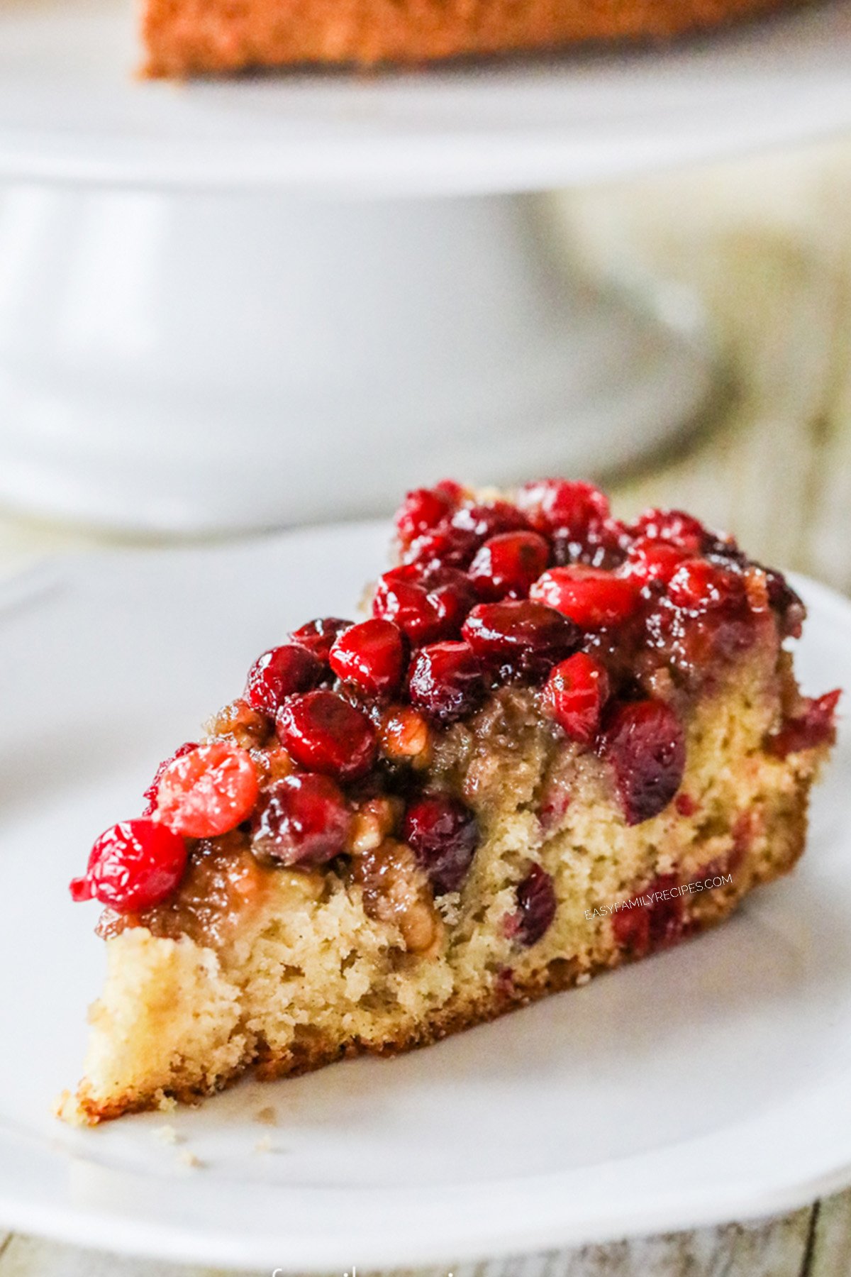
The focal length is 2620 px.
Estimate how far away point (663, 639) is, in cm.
33.9
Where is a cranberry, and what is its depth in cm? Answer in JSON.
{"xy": [644, 756], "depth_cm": 33.4}
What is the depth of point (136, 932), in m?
0.307
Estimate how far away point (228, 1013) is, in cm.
31.6
